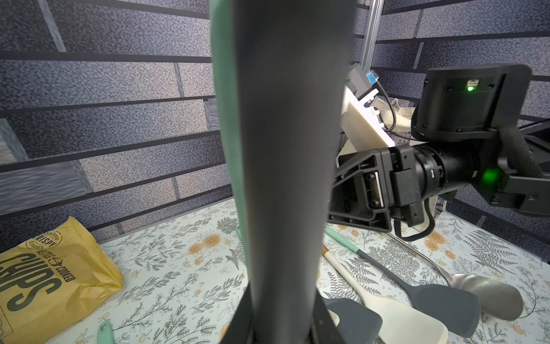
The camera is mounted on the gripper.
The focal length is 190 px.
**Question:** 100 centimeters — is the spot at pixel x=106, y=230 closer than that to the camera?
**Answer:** yes

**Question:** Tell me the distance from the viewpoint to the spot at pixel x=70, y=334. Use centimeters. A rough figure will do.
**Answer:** Looks like 31 centimeters.

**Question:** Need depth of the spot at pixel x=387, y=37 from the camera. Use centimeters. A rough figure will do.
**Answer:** Close to 70 centimeters.

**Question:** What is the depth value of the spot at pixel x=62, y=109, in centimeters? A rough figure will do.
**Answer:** Around 37 centimeters.

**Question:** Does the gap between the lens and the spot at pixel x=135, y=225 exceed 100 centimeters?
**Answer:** no

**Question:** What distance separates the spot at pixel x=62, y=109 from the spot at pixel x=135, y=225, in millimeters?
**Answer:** 299 millimeters

